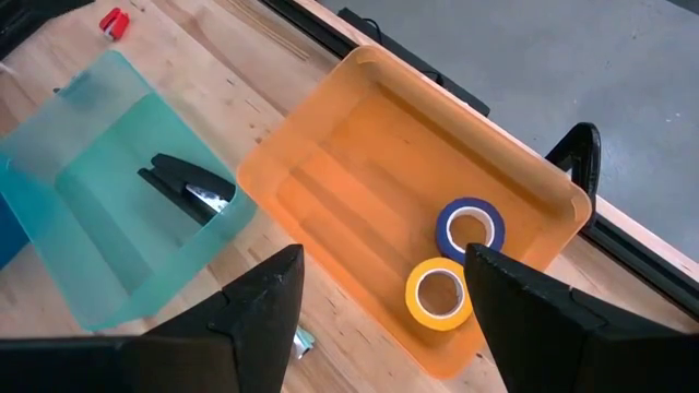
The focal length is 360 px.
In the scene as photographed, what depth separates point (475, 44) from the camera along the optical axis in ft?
4.544

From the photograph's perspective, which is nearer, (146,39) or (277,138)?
(277,138)

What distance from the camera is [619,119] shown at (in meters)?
1.210

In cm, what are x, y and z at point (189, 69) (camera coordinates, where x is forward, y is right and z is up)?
(45.7, -21.6, 16.6)

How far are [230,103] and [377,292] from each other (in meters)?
0.284

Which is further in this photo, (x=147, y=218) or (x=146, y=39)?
(x=146, y=39)

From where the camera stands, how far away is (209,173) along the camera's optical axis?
1.253 ft

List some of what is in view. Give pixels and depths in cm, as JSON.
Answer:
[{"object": "purple-blue tape roll", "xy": [470, 227], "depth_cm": 34.5}]

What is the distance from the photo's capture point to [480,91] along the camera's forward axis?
132.4 cm

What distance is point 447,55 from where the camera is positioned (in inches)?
54.71

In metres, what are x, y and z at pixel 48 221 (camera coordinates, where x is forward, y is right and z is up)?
(0.404, -0.354, -0.028)

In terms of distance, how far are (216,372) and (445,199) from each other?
0.325m

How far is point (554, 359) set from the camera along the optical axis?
67mm

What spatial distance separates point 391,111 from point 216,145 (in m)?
0.208

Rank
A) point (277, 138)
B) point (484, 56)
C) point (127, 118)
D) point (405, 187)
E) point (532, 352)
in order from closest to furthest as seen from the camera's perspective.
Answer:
point (532, 352) → point (277, 138) → point (405, 187) → point (127, 118) → point (484, 56)

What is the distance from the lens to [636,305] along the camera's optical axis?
30.7cm

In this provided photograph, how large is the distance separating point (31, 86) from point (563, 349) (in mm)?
678

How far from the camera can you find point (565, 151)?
34.8cm
